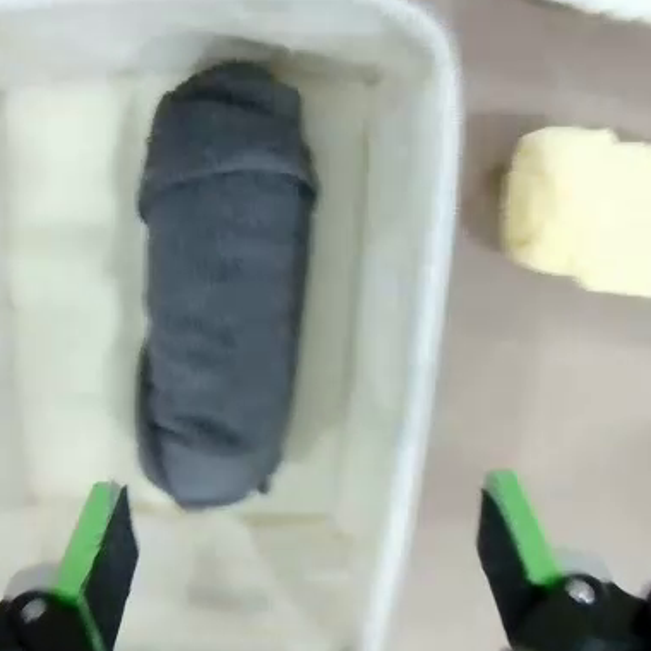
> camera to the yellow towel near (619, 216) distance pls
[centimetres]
26.3
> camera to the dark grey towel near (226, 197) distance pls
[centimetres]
25.2
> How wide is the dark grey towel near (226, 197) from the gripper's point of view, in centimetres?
7.0
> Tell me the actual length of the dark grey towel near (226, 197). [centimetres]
20.2
